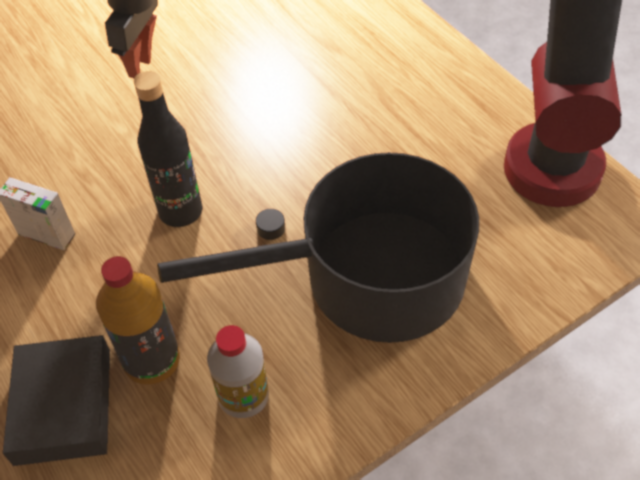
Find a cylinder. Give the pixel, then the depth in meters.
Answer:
(270,224), 1.088 meters

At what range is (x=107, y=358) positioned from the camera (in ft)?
3.241

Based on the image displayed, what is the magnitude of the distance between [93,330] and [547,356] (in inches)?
50.58

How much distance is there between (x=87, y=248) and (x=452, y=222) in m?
0.466

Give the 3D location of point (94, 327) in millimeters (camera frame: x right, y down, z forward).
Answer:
(-272, 105, 1029)

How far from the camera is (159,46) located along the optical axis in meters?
1.325

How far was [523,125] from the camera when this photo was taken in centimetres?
120.4

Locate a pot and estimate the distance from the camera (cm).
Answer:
[375, 246], 108.3 cm

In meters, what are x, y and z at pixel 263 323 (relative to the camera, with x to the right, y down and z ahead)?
(-0.068, 0.100, 1.025)

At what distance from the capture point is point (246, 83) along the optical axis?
127.1 centimetres

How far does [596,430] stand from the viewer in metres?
1.899

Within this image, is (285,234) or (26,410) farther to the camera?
(285,234)

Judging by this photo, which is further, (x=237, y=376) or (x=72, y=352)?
(x=72, y=352)

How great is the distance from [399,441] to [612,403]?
116.7cm

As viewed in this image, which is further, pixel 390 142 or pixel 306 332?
pixel 390 142

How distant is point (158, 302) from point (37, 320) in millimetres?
229

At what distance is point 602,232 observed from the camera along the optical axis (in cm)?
109.0

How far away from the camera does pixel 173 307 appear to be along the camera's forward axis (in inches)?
41.03

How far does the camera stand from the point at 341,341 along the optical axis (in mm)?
1007
